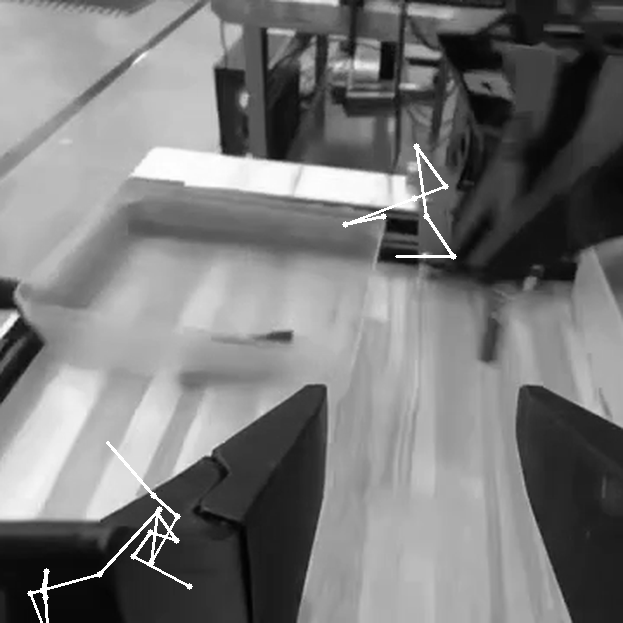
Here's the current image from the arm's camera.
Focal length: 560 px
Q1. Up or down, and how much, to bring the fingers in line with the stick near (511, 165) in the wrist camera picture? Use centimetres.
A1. Up: 3.9 centimetres

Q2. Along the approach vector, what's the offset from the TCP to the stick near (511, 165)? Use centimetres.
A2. 9.8 centimetres

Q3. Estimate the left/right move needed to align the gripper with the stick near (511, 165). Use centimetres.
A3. Right: 3.3 centimetres

